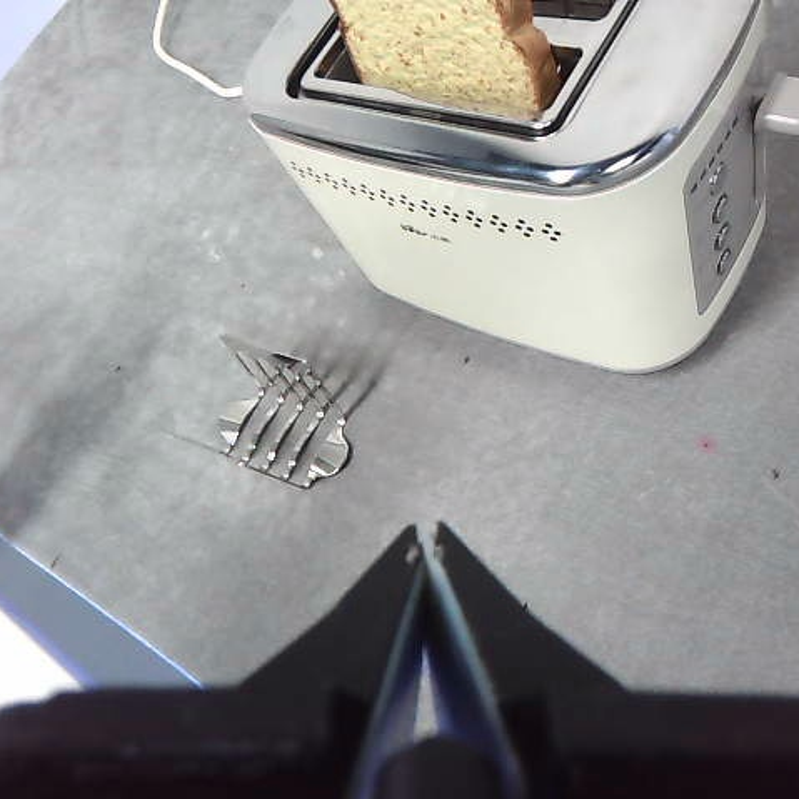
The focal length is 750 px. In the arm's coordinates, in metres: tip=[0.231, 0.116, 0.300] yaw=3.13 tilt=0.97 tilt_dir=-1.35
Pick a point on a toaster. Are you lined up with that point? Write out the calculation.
Toaster: at (589, 232)
Where the gripper would land if lowered vertically: (616, 772)
Offset right in the picture ≈ 0.029 m (measured in the arm's xy plane; from this camera angle, the point appears left of the landing spot)
Offset up in the picture ≈ 0.193 m
Picture right, in the arm's axes = (cos(yaw), sin(yaw)) = (cos(3.13), sin(3.13)) = (-1.000, 0.012)
Picture up, in the arm's axes = (-sin(yaw), cos(yaw)) = (-0.012, -1.000)
Move = offset right × picture right + offset up × picture up = 0.029 × (-1.000, 0.012) + 0.193 × (-0.012, -1.000) = (-0.031, -0.193) m
Target = tip + move = (0.231, 0.116) + (-0.031, -0.193) = (0.200, -0.077) m
Distance to move = √((-0.031)² + (-0.193)²) = 0.195 m
Lined up (within 0.02 m)? 0.195 ≥ 0.02, so no
